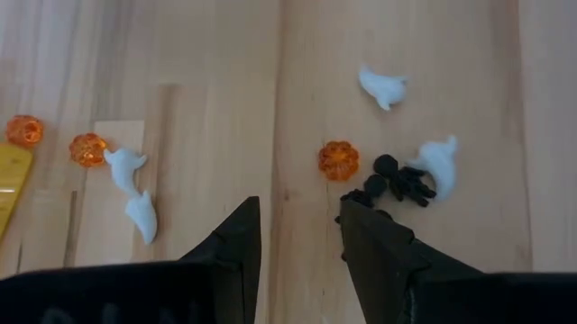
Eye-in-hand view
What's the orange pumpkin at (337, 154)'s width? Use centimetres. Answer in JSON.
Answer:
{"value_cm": 2.2}
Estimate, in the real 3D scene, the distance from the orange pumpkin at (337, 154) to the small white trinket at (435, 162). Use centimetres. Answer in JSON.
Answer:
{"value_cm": 5.1}
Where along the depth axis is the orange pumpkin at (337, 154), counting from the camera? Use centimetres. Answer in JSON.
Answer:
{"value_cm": 16.4}
